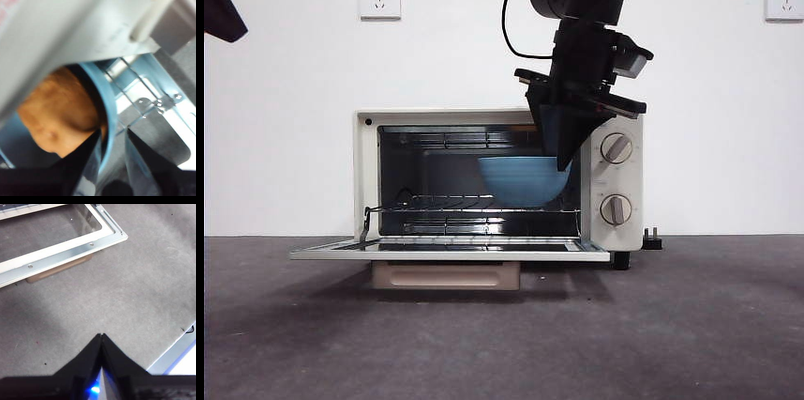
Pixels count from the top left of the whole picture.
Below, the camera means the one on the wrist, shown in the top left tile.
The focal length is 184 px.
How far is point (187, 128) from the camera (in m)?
0.23
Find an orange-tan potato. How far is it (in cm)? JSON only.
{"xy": [60, 118], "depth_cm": 13.7}
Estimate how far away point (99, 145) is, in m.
0.12
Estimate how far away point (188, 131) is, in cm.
22.9
